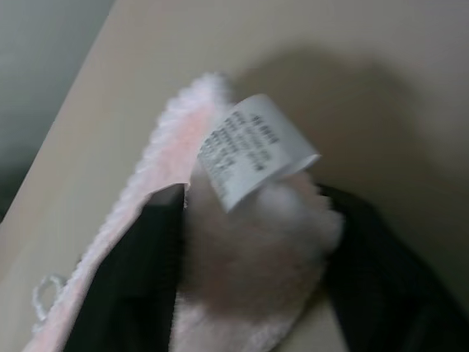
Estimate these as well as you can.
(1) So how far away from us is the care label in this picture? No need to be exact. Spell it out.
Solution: seven centimetres
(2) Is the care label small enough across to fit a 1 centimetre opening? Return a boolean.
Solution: false
